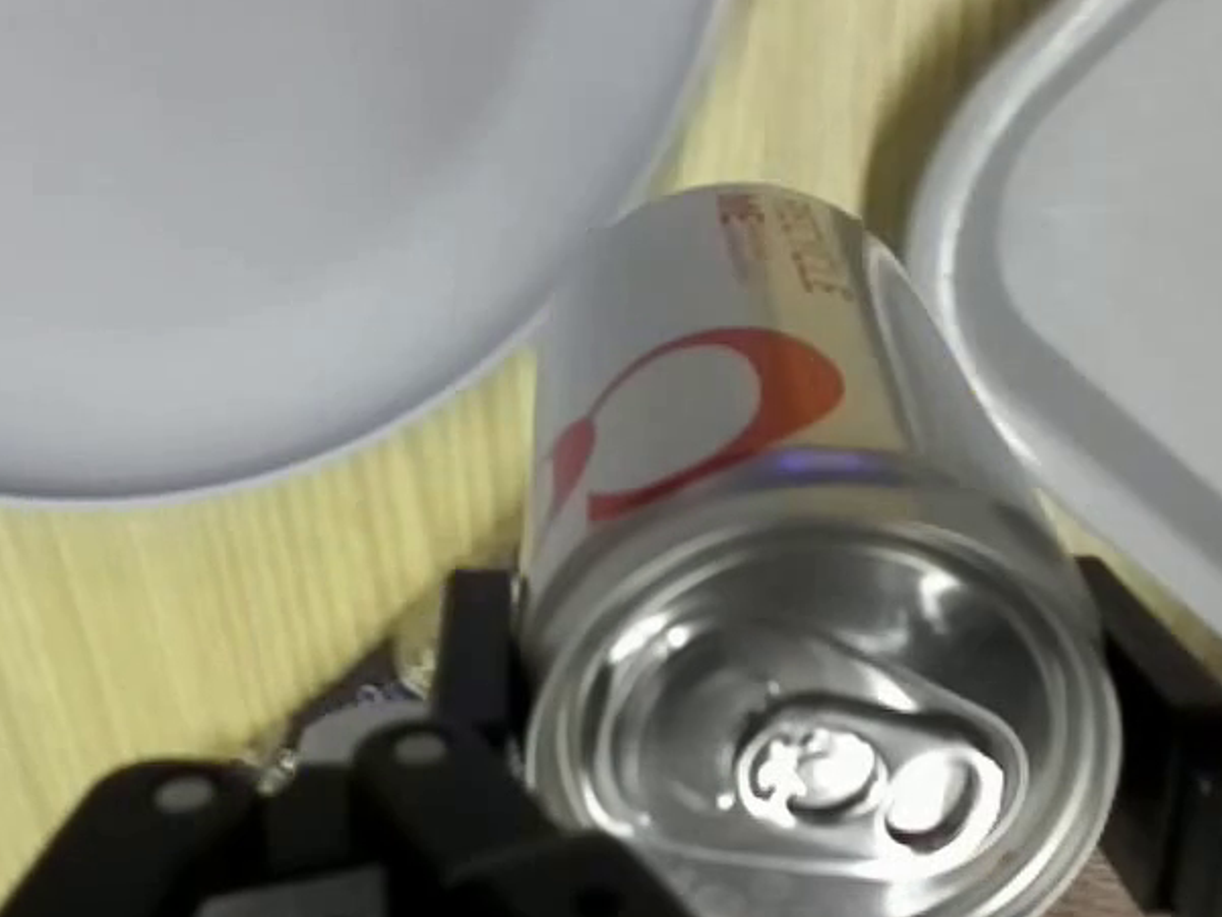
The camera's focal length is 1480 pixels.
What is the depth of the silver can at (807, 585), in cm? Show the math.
Physical size ≈ 5.2 cm
Opposite edges: (527, 585), (1080, 585)
Apparent size = 1080 − 527 = 553 px
Depth = focal length × physical size ÷ apparent size = 1480 × 5.2 ÷ 553 = 13.9 cm
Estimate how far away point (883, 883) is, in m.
0.145
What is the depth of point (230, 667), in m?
0.363
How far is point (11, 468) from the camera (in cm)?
31.9
